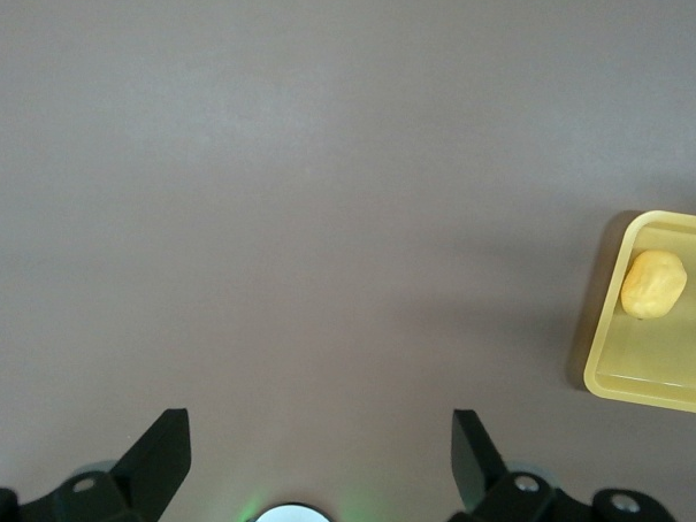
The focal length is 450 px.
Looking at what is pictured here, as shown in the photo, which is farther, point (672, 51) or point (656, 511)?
point (672, 51)

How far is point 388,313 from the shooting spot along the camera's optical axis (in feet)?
2.083

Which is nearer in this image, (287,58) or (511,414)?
(287,58)

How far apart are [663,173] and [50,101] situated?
32.34 inches

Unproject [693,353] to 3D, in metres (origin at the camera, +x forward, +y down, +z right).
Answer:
(0.618, 0.131, 0.486)

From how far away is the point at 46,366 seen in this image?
69.3 centimetres

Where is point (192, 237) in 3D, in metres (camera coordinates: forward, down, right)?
(0.634, -0.033, -0.220)

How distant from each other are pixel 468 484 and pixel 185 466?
9.1 centimetres

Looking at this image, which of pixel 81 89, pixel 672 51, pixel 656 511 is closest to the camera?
pixel 656 511

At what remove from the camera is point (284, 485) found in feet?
2.314

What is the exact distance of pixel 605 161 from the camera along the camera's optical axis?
0.574 meters

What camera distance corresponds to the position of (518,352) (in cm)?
63.3

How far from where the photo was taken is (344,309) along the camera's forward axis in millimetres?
638

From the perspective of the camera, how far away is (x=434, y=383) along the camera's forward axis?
0.651 meters

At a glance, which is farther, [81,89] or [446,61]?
[81,89]

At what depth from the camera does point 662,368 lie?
62.5cm

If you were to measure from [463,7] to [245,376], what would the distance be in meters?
0.583

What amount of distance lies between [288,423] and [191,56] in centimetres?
53.9

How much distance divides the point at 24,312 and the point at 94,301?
4.62 inches

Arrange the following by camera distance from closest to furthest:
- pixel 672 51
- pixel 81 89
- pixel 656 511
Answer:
pixel 656 511 → pixel 672 51 → pixel 81 89

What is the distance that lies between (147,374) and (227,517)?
278 millimetres

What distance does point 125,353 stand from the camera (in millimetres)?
679

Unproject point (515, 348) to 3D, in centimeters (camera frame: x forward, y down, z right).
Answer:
(63.2, 12.6, 24.0)
